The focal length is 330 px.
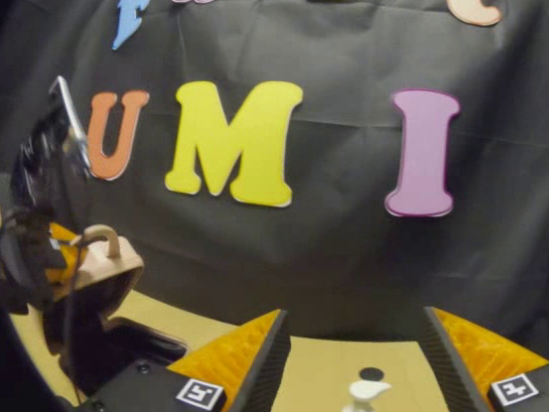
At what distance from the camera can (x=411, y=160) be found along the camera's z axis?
2.261 feet

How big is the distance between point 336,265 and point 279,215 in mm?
188

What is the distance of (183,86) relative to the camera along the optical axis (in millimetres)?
873

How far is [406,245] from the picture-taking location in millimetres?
721

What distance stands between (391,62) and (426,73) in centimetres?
9.4

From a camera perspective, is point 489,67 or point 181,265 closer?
point 489,67

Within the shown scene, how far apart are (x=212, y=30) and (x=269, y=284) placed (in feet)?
2.72

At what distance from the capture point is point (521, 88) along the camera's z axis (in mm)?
667

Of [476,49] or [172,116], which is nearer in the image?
[476,49]

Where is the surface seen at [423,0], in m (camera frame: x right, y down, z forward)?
(0.379, -0.664, 0.679)

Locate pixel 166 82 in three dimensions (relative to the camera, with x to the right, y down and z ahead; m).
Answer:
(-0.351, -0.416, 0.904)

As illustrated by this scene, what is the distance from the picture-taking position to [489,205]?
699 millimetres

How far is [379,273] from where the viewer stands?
2.430 feet

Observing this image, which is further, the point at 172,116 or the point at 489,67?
the point at 172,116

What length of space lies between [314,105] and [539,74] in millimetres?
703

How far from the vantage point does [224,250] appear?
82.0cm

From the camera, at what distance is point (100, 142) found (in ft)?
3.20

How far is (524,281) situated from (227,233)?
832 mm

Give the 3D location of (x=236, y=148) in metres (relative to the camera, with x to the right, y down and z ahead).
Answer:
(-0.097, -0.161, 0.799)

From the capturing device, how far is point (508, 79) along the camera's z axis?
66.0 cm

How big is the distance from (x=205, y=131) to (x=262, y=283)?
1.529ft
